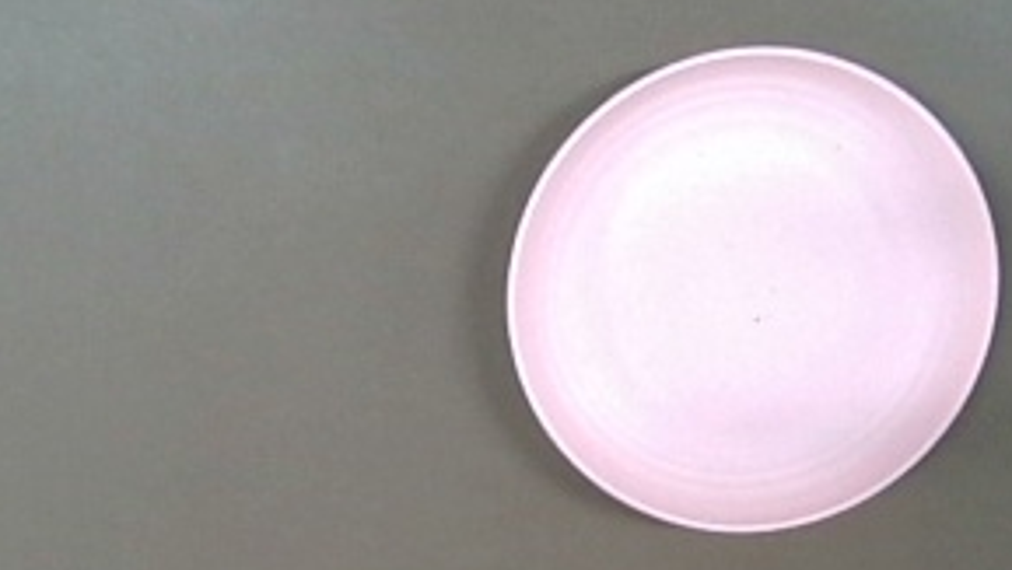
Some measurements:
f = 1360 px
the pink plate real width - 199 mm
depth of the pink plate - 568 mm
